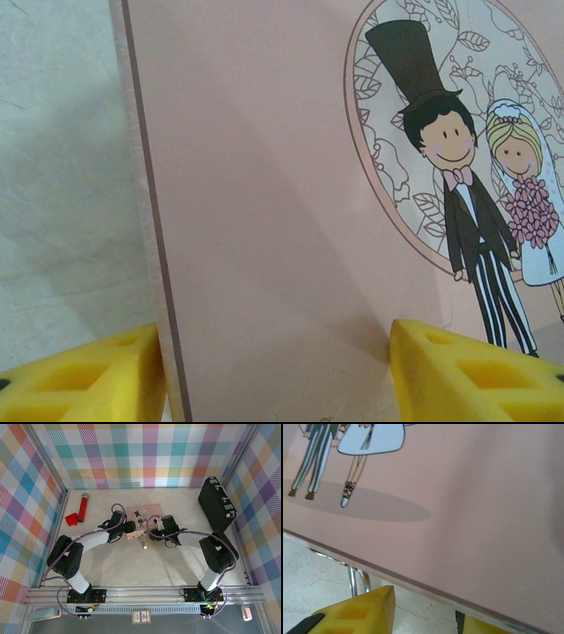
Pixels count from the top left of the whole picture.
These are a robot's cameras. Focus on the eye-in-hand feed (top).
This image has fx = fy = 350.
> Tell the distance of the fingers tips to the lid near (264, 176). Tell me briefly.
The lid near (264, 176) lies roughly 1.8 inches from the fingertips.
